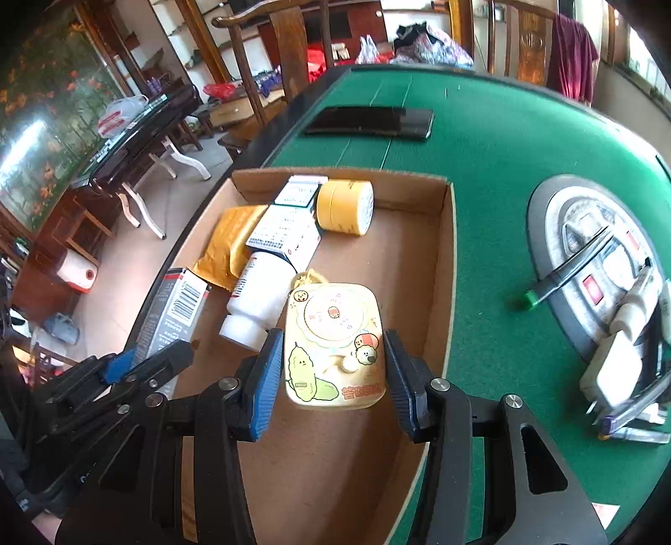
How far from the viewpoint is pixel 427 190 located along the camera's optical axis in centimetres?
17.6

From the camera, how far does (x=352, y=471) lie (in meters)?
0.119

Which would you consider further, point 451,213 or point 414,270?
point 414,270

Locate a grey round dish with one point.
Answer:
(554, 210)

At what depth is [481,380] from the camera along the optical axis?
132mm

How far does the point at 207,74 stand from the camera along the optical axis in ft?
6.041

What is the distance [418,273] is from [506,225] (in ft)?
0.314

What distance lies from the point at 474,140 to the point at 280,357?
0.298m

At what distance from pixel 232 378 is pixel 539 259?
219 mm

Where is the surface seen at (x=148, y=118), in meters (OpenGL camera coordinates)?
(-1.001, 0.846, -0.955)

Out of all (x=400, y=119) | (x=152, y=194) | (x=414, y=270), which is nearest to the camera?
(x=414, y=270)

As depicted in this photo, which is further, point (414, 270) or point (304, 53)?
point (304, 53)

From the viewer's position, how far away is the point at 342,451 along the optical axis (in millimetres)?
126

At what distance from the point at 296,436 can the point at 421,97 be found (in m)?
0.437

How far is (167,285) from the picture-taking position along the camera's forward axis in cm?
16.3

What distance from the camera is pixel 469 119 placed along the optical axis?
26.1cm

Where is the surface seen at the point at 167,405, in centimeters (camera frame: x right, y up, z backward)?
(-5.3, -4.3, -6.4)

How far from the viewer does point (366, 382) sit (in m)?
0.099
